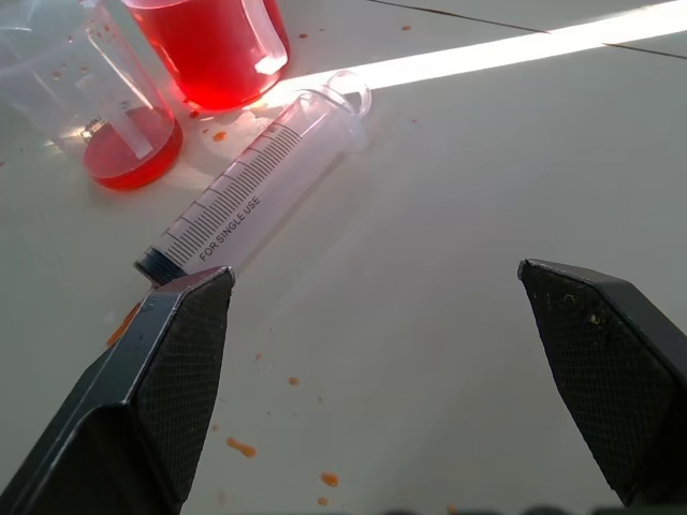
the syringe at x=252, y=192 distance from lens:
213 mm.
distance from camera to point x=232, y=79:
276 mm.
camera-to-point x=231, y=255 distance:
212 mm.
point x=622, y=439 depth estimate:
67 mm.
